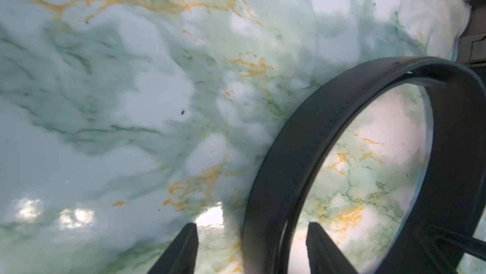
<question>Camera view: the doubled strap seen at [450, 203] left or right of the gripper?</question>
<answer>right</answer>
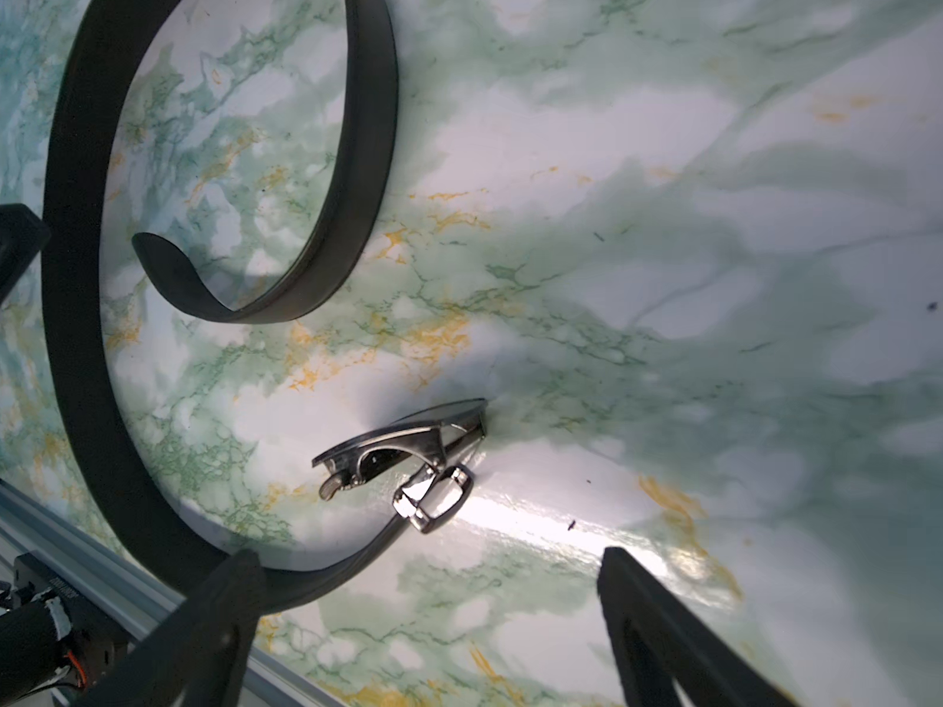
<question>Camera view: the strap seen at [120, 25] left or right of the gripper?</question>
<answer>left</answer>
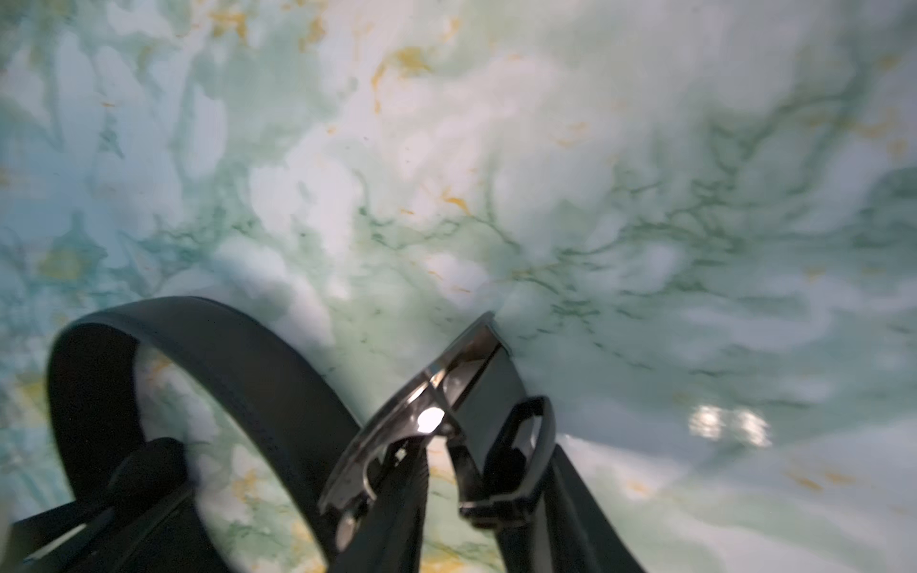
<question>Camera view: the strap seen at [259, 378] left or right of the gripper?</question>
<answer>left</answer>
